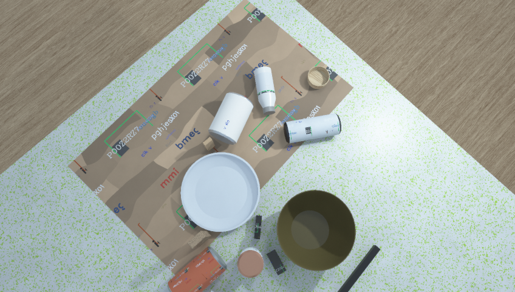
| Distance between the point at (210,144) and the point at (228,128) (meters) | 0.06m |
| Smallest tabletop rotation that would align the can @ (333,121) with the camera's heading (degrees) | 77 deg |
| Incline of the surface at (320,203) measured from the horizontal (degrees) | 54 deg |
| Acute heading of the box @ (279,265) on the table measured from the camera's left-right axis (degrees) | 61 deg |
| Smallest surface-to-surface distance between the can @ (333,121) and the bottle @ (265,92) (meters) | 0.04m |
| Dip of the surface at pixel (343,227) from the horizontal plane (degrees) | 63 deg |
